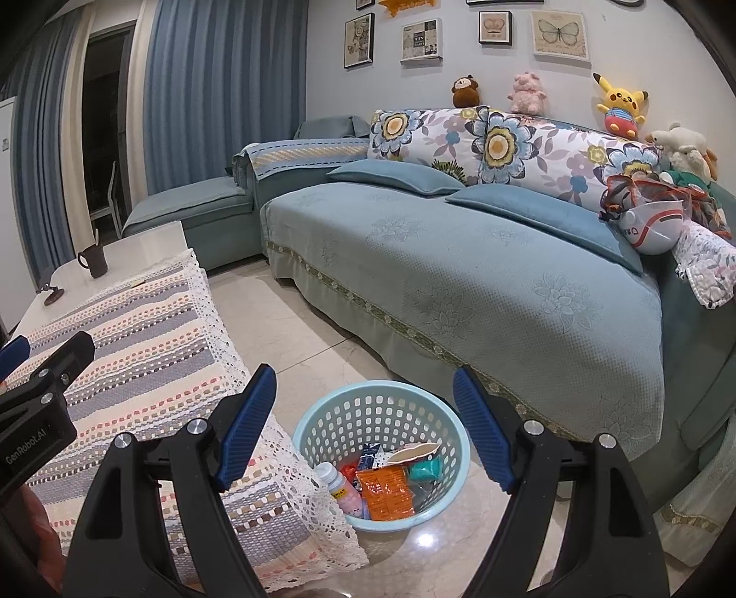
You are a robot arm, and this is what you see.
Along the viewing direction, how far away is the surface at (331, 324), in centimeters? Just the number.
106.1
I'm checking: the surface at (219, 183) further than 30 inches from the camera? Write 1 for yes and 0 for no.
1
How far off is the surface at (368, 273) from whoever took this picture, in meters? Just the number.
0.756
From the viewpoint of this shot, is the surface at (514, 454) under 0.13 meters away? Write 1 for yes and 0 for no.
1
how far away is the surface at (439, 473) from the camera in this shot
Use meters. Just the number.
0.413
